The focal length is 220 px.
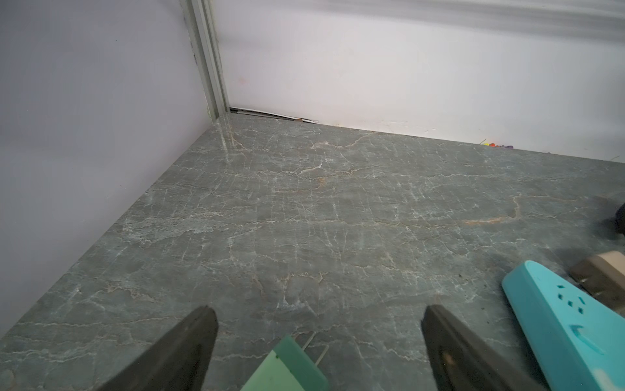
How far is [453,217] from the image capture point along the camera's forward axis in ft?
0.90

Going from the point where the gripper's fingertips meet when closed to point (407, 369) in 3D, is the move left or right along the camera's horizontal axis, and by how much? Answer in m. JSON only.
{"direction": "right", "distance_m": 0.069}

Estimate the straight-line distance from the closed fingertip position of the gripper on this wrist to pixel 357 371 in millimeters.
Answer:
104

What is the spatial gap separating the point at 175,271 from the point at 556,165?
0.57 meters

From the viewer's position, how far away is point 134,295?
19.4 centimetres

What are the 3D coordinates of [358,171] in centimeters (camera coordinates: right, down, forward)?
(6.6, -3.1, 33.0)

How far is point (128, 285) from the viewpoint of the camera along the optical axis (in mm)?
199

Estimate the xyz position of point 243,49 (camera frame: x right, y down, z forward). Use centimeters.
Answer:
(-12.9, -24.3, 39.6)

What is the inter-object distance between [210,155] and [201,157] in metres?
0.01

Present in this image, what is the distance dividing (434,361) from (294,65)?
42.7 centimetres

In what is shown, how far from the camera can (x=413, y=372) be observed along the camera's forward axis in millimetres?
163

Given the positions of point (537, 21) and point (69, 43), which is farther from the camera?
point (537, 21)

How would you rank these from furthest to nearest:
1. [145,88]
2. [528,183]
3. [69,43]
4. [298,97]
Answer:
[298,97], [528,183], [145,88], [69,43]

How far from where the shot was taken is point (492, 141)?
42.2 centimetres

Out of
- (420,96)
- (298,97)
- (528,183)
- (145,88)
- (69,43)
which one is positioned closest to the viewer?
(69,43)

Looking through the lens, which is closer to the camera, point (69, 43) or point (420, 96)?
point (69, 43)

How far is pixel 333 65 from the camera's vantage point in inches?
15.34

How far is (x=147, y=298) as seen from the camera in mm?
192

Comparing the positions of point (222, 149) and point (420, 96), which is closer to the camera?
point (222, 149)

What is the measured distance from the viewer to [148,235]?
0.24 metres

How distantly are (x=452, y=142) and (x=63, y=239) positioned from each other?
562 mm

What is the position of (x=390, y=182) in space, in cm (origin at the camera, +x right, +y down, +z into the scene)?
(10.8, -1.4, 31.5)

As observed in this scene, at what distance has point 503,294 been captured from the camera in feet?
0.68

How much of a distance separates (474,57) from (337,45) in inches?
8.65

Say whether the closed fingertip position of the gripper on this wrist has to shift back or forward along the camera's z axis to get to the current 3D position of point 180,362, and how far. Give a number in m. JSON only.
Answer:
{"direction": "back", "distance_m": 0.022}

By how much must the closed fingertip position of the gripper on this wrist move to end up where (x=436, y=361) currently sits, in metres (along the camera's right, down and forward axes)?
(0.049, 0.014, -0.005)

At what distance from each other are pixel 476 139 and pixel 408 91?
16.6cm
